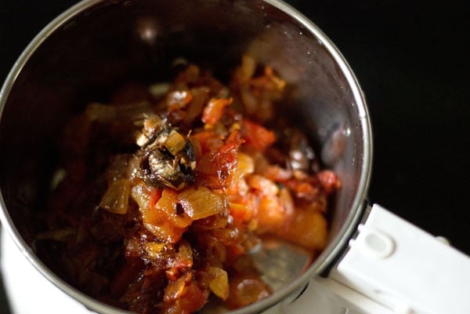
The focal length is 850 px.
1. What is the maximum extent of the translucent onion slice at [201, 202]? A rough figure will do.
14 millimetres.
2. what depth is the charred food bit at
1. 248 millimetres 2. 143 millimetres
1
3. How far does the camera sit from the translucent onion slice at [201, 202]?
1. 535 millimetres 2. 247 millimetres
2
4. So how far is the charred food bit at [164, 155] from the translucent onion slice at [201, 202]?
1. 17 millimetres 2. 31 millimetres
1
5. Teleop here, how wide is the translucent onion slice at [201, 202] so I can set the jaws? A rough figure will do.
9 millimetres.
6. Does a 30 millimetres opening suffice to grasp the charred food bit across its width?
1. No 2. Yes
2
